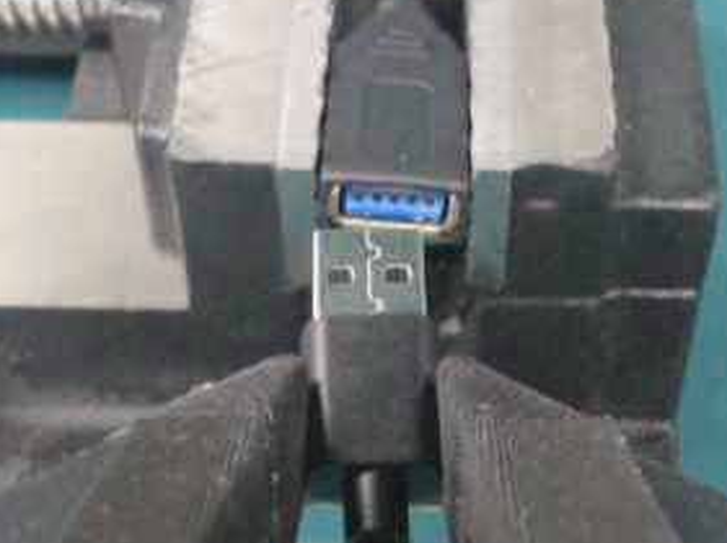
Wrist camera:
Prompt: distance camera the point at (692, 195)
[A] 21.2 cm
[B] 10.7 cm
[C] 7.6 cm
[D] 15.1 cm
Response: A

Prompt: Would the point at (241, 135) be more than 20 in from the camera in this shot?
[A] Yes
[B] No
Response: B

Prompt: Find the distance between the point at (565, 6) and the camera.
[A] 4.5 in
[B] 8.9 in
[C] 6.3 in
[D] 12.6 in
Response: B

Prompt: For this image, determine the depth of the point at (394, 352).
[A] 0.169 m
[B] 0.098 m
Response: A

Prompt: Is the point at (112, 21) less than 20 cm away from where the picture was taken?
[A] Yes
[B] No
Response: B

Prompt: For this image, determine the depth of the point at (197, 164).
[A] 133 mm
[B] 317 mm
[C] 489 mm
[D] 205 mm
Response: D

